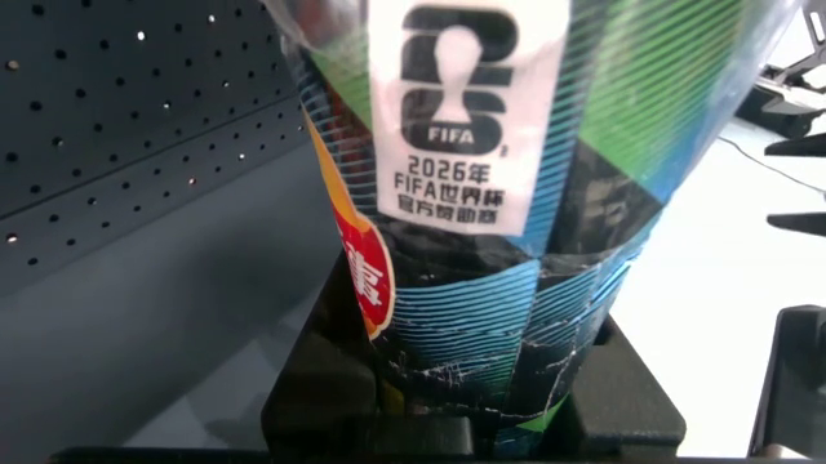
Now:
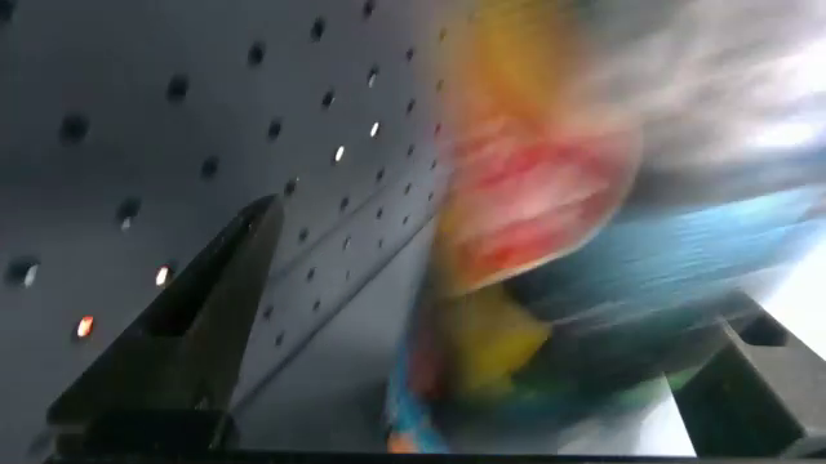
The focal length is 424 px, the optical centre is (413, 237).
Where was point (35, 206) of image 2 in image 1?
[87, 75]
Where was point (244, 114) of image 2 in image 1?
[171, 57]
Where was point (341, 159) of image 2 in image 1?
[227, 91]
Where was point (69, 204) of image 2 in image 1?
[98, 77]
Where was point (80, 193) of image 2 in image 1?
[102, 74]
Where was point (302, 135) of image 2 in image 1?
[202, 73]
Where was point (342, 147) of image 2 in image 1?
[228, 85]
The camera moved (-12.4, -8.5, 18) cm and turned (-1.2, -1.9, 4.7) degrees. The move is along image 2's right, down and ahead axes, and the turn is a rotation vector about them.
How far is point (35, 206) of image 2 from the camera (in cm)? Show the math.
Same point in image 1: (87, 75)
Lens distortion: small
Without the rotation = (87, 75) rotated by (1.2, 1.9, -4.7) degrees = (94, 95)
Parallax in y = 95 - 206 = -111 px
Pixels from centre = 95 - 237 = -142 px
Depth = (focal length · move down - pixels from centre · move ahead) / parallax = (424 · (-8.5) - (-142) · 18) / (-111) = (-3604 - (-2556)) / (-111) = -1048 / (-111) = 9.4 cm
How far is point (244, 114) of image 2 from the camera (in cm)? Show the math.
Same point in image 1: (171, 57)
Lens distortion: small
Without the rotation = (171, 57) rotated by (1.2, 1.9, -4.7) degrees = (173, 70)
Parallax in x = 173 - 244 = -71 px
Pixels from centre = 173 - 413 = -240 px
Depth = (focal length · move right - pixels from centre · move ahead) / parallax = (424 · (-12.4) - (-240) · 18) / (-71) = (-5257.6 - (-4320)) / (-71) = -937.6 / (-71) = 13.2 cm
